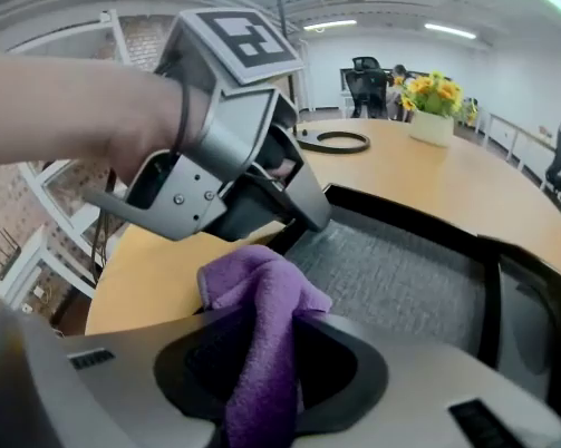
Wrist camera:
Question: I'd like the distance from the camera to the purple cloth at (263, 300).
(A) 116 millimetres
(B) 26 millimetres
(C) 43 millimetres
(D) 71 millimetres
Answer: (D)

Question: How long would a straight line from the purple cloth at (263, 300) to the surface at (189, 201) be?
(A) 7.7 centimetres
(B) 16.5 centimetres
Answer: (A)

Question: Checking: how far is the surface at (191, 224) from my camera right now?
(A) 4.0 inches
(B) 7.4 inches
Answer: (A)

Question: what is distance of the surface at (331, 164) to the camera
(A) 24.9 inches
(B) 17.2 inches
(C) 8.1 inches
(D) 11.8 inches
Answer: (D)

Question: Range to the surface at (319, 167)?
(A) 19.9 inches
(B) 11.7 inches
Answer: (B)

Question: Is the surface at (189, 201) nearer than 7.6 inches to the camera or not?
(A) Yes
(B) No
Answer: (A)

